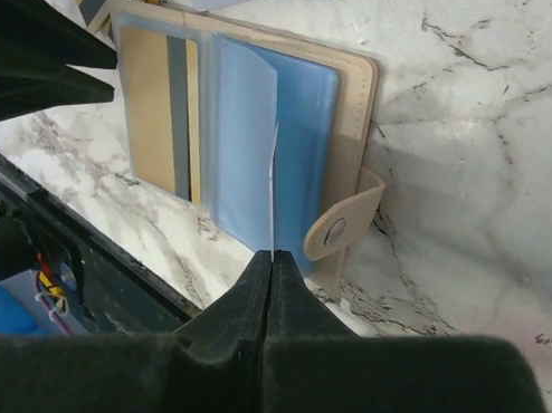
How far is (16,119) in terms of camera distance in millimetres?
410

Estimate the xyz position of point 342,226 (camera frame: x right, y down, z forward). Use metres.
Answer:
(0.023, 0.007, 0.149)

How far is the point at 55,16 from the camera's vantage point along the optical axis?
20.2cm

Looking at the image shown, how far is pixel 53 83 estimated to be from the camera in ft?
0.69

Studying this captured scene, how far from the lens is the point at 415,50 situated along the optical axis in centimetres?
13.9

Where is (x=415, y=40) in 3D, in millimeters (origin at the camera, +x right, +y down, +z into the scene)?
(45, -53, 138)

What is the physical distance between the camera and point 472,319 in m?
0.16

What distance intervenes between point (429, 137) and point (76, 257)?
0.37m

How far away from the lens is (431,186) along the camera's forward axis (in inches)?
5.97

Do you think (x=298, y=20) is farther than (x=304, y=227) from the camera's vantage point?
No

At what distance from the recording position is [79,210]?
37.9 centimetres

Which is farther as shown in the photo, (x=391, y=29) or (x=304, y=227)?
(x=304, y=227)

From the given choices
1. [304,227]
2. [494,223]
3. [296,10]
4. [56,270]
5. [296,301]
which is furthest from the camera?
[56,270]

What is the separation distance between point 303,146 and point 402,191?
0.04 meters

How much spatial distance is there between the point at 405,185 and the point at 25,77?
165 millimetres

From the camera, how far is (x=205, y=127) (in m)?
0.21

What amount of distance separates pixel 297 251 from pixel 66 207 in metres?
0.30

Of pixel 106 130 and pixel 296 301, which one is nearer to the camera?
pixel 296 301

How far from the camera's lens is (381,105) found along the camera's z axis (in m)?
0.15

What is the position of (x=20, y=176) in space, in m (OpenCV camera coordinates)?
(-0.281, -0.033, 0.491)

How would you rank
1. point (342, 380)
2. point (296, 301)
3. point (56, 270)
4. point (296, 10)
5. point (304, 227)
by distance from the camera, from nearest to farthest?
point (342, 380)
point (296, 301)
point (296, 10)
point (304, 227)
point (56, 270)

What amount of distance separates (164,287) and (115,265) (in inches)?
2.63

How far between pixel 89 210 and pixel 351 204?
284 mm
